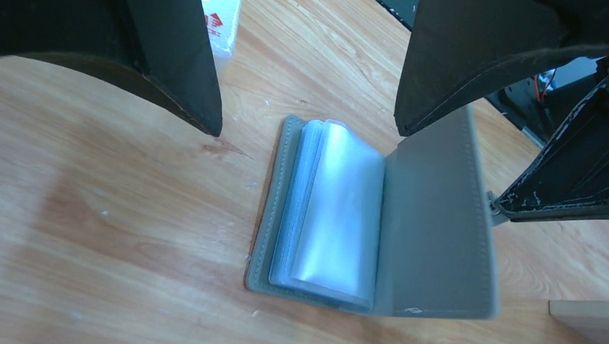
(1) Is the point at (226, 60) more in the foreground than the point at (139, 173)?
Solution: nope
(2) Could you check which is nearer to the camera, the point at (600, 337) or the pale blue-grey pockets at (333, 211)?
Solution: the pale blue-grey pockets at (333, 211)
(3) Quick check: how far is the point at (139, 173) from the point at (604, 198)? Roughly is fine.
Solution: about 22 centimetres
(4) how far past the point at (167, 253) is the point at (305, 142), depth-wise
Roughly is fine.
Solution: about 4 centimetres
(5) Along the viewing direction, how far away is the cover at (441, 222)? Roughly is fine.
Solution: about 17 centimetres
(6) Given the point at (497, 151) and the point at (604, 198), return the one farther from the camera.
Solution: the point at (497, 151)
